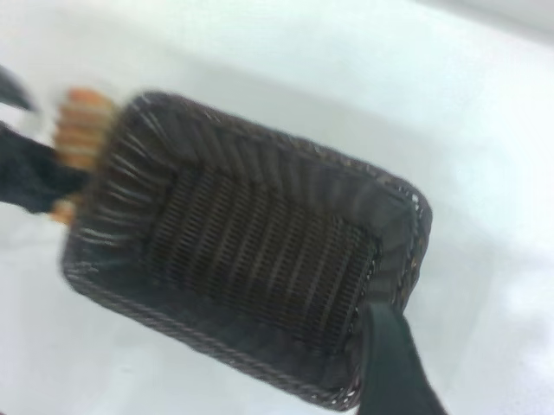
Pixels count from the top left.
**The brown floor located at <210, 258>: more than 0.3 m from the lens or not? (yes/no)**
There isn't a brown floor in this view.

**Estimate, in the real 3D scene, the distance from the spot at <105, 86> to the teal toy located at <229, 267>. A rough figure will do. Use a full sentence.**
There isn't a teal toy in this view.

